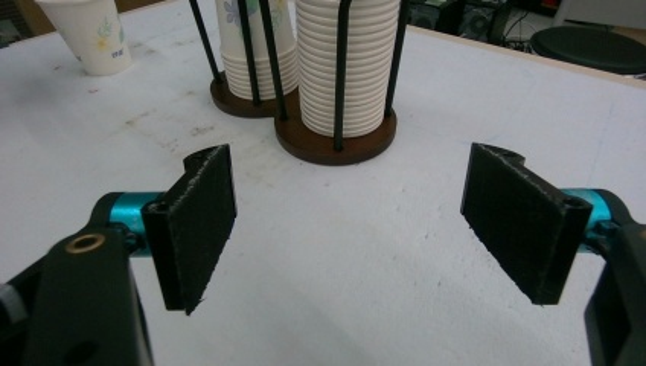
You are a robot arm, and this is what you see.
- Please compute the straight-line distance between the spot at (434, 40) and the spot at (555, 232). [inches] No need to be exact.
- 17 in
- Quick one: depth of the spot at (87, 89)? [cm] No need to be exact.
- 37 cm
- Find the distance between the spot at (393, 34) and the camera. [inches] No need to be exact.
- 9 in
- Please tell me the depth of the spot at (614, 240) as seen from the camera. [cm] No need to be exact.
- 7 cm
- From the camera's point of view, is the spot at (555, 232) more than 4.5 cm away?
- yes
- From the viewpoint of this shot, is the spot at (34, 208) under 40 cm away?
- yes
